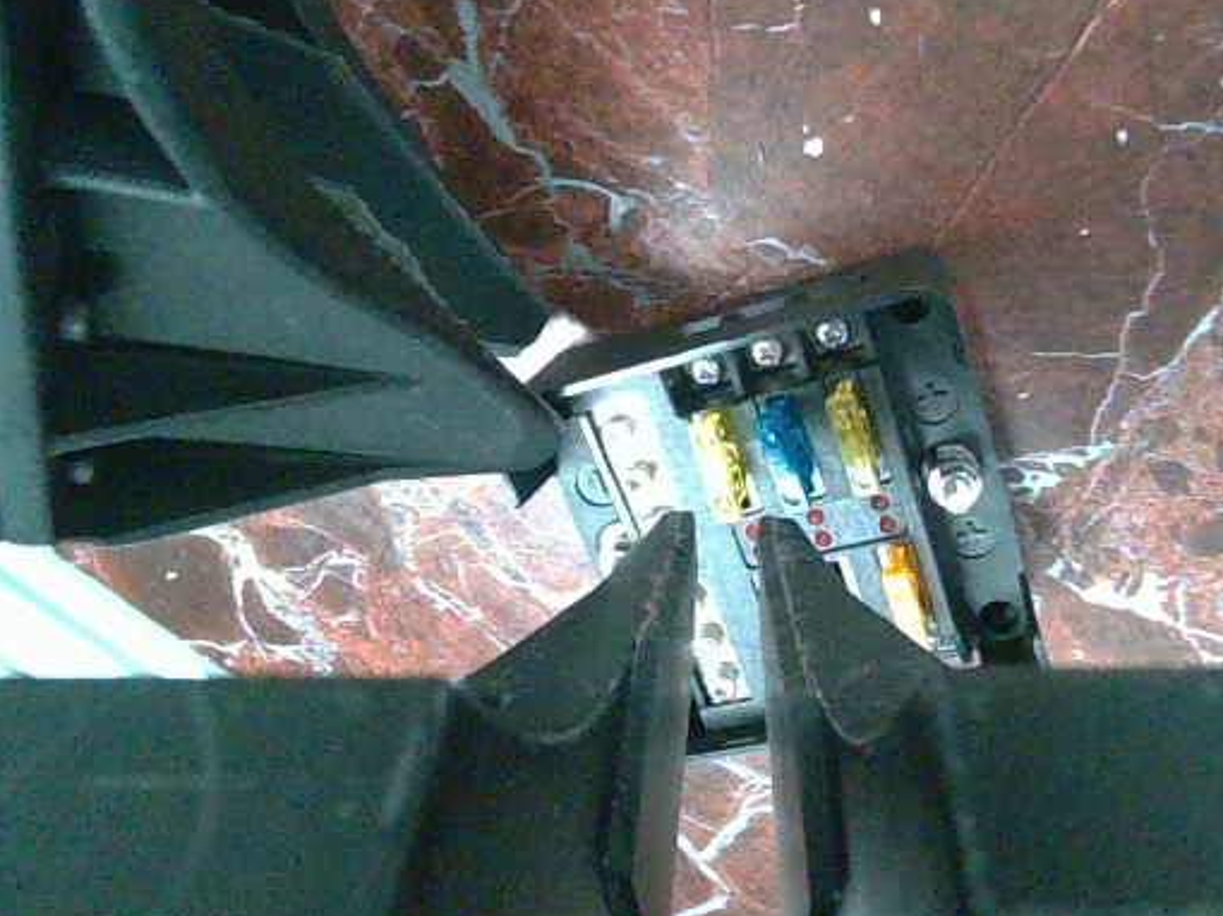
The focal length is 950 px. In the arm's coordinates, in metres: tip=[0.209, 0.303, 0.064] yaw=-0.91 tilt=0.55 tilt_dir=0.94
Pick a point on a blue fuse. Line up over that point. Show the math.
Blue fuse: at (782, 432)
Spot straight below the gripper: (725, 469)
Error right in the picture ≈ 0.010 m
Error up in the picture ≈ 0.008 m
Picture right, in the arm's axes = (cos(yaw), sin(yaw)) = (cos(-0.91), sin(-0.91)) = (0.614, -0.790)
Picture up, in the arm's axes = (-sin(yaw), cos(yaw)) = (0.790, 0.614)
Move = error right × picture right + error up × picture up = 0.010 × (0.614, -0.790) + 0.008 × (0.790, 0.614) = (0.012, -0.003) m
Goal = tip + move = (0.209, 0.303) + (0.012, -0.003) = (0.221, 0.300) m
Length of the move = √(0.012² + (-0.003)²) = 0.012 m
Lined up already (within 0.02 m)? 0.012 < 0.02, so yes
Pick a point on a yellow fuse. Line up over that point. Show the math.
Yellow fuse: at (847, 411)
Spot straight below the gripper: (725, 469)
Error right in the picture ≈ 0.021 m
Error up in the picture ≈ 0.014 m
Picture right, in the arm's axes = (cos(yaw), sin(yaw)) = (cos(-0.91), sin(-0.91)) = (0.614, -0.790)
Picture up, in the arm's axes = (-sin(yaw), cos(yaw)) = (0.790, 0.614)
Move = error right × picture right + error up × picture up = 0.021 × (0.614, -0.790) + 0.014 × (0.790, 0.614) = (0.024, -0.008) m
Goal = tip + move = (0.209, 0.303) + (0.024, -0.008) = (0.233, 0.295) m
Length of the move = √(0.024² + (-0.008)²) = 0.025 m
Lined up already (within 0.02 m)? 0.025 ≥ 0.02, so no
